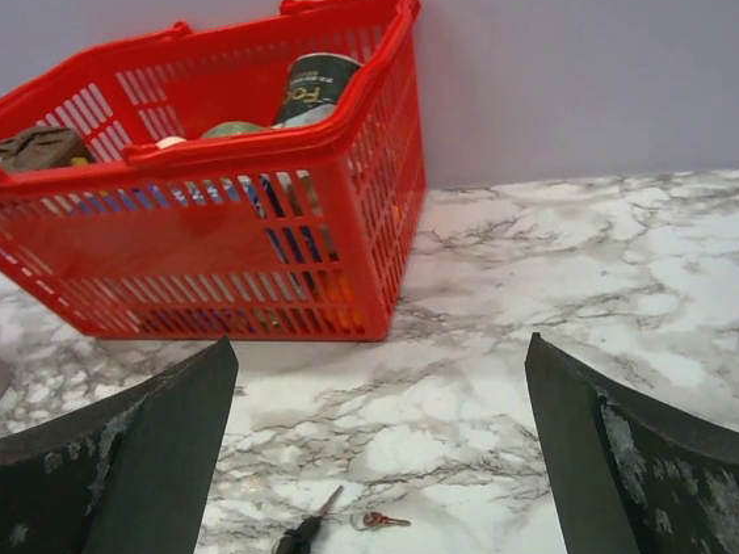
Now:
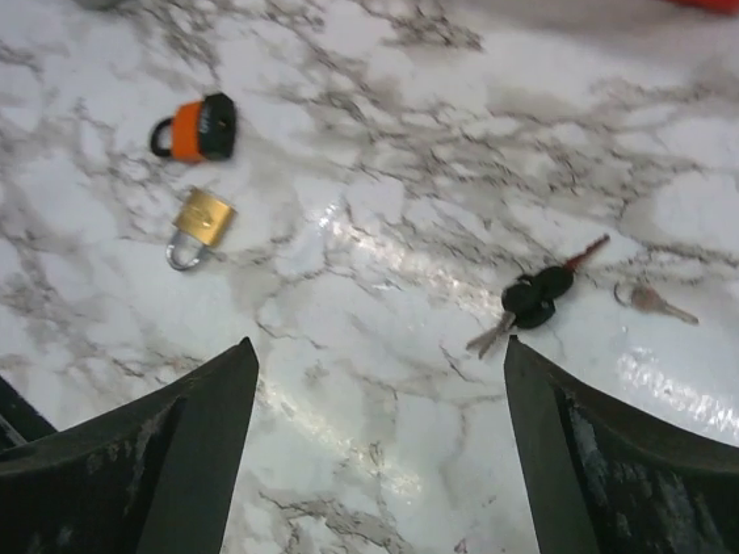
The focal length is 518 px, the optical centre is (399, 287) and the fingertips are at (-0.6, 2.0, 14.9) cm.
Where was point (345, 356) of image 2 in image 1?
out of view
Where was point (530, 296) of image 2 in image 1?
[289, 544]
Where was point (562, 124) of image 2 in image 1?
[300, 424]
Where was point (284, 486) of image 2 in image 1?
out of view
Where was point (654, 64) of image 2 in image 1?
[349, 376]
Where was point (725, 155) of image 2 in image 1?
[399, 414]
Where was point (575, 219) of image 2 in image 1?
[318, 482]
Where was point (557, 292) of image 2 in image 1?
[311, 536]
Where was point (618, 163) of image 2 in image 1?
[340, 437]
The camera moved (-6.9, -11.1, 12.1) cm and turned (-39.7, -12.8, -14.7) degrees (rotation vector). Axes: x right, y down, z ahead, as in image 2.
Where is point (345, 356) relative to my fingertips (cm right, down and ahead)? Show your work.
Same point in image 1: out of view, so can't triangulate
Estimated depth ≈ 32.0 cm
Right of the camera = (x - centre x) · depth / focal length = (345 - 399) · 32.0 / 518 = -3.3 cm
Down from the camera = (y - centre y) · depth / focal length = (356 - 287) · 32.0 / 518 = 4.3 cm
Offset = (right, down, depth) - fingertips = (-3.3, 4.3, 32.0) - (-0.6, 2.0, 14.9) = (-2.7, 2.3, 17.1) cm
Between the fingers? no
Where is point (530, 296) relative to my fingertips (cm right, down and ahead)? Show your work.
Same point in image 1: (289, 544)
Lens distortion: small
Without the rotation = (289, 544) rotated by (39.7, 12.8, 14.7) degrees = (402, 147)
Disparity in y = 147 - 296 = -149 px
Pixels from centre = 147 - 287 = -140 px
Depth = (focal length · move down - pixels from centre · move ahead) / disparity = (518 · (-11.1) - (-140) · 12.1) / (-149) = (-5749.8 - (-1694)) / (-149) = -4055.8 / (-149) = 27.2 cm
Right of the camera = (x - centre x) · depth / focal length = (530 - 399) · 27.2 / 518 = 6.9 cm
Down from the camera = (y - centre y) · depth / focal length = (296 - 287) · 27.2 / 518 = 0.5 cm
Offset = (right, down, depth) - fingertips = (6.9, 0.5, 27.2) - (-0.6, 2.0, 14.9) = (7.5, -1.5, 12.3) cm
Between the fingers? no
